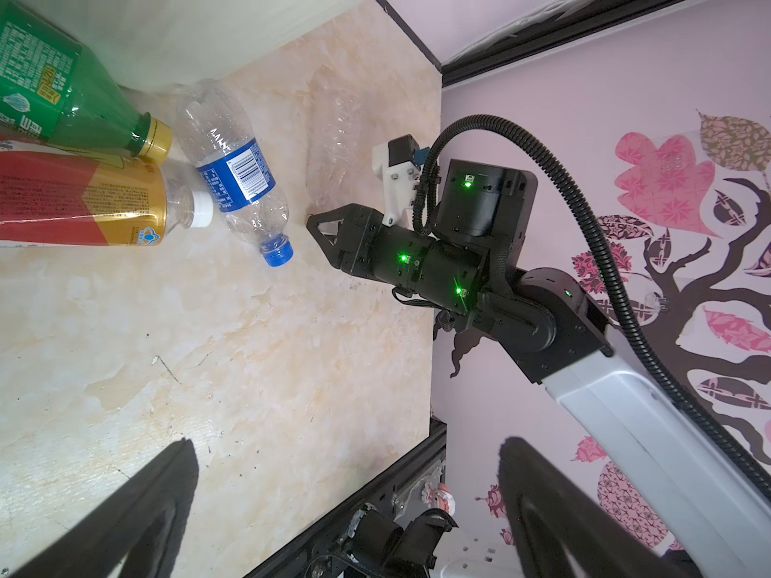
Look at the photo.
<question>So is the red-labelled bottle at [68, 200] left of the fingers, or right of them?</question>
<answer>Left.</answer>
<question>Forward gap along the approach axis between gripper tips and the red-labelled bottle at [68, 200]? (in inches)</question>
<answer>4.9 inches.</answer>
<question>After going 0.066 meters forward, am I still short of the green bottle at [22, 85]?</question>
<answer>Yes.</answer>
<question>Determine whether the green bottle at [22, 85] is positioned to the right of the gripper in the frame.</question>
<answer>No.</answer>
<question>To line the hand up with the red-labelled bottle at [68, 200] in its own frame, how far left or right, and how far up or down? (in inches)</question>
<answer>Left 6.2 inches, up 1.6 inches.</answer>
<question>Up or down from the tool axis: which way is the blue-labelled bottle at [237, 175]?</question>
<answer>Up.</answer>
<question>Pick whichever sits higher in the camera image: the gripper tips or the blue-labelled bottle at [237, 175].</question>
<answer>The blue-labelled bottle at [237, 175].</answer>
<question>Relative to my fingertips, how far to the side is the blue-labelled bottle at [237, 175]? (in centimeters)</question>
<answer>Left 8.6 centimeters.</answer>
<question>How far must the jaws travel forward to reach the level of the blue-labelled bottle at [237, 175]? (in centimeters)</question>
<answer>21.7 centimeters.</answer>
